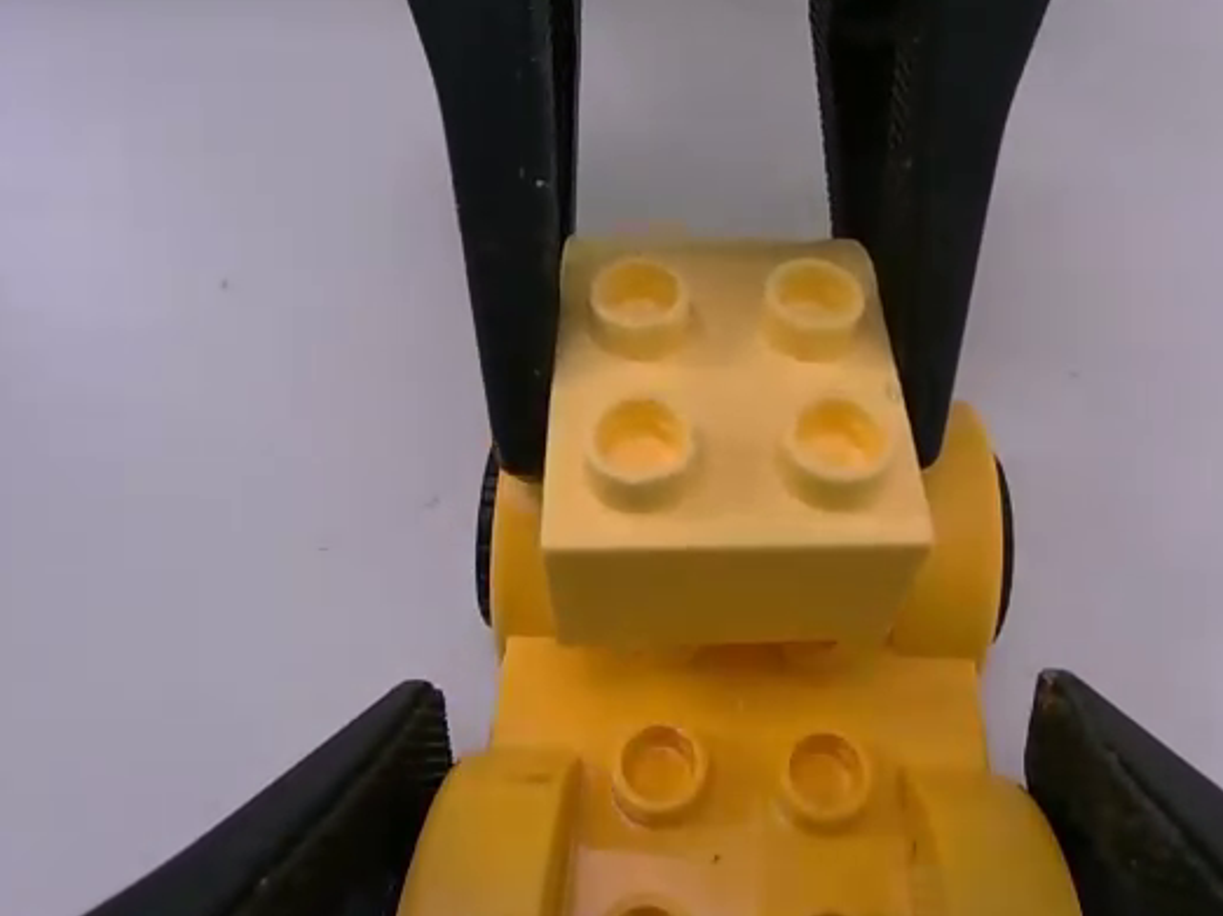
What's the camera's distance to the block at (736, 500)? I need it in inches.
Estimated at 3 inches.

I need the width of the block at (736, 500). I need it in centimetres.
I'd put it at 3 centimetres.

